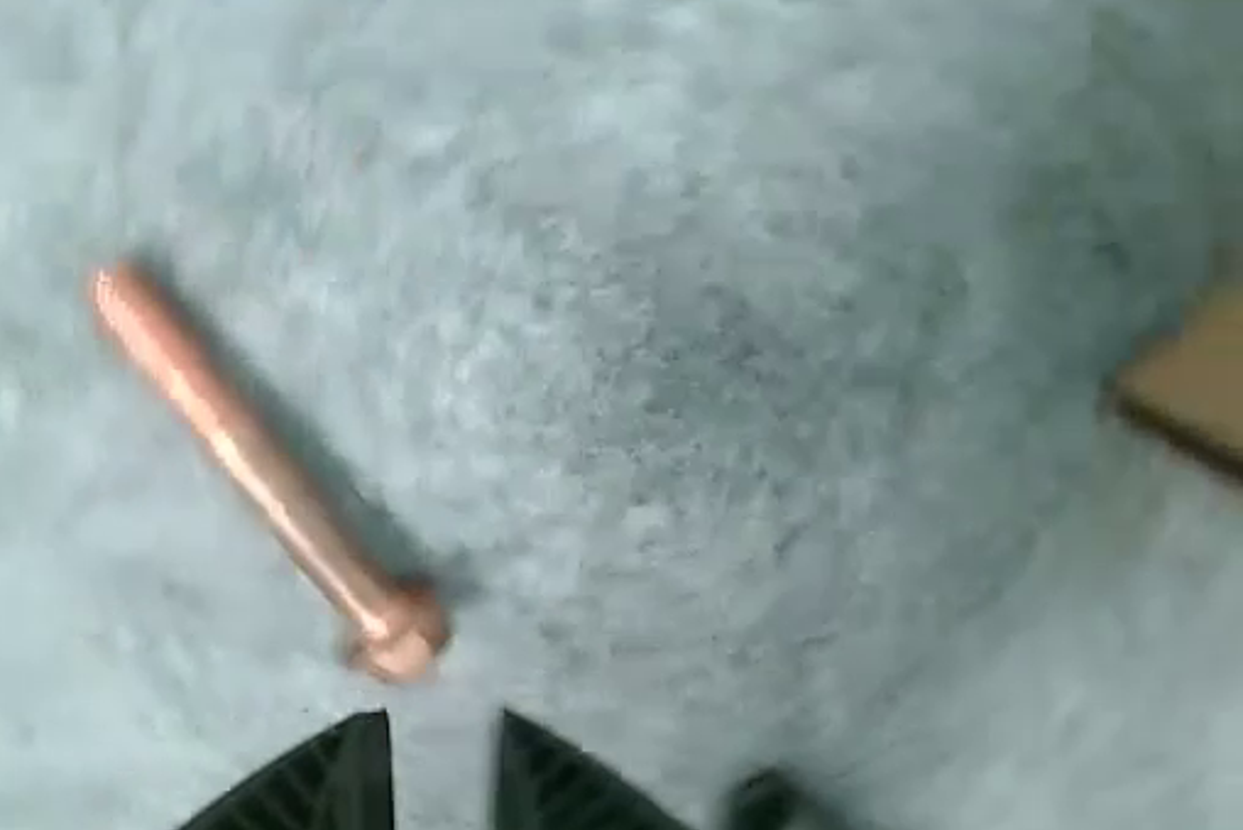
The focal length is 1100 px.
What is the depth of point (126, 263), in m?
0.159
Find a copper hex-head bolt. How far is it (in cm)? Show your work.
Pixel: (397, 618)
Endpoints: (94, 305), (429, 668)
Apparent span = √((429 - 94)² + (668 - 305)²) = 494 px
Real span ≈ 7.5 cm
Depth = focal length · real span / apparent span = 1100 · 7.5 / 494 = 16.7 cm
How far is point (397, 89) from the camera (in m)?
0.149
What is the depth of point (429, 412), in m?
0.169
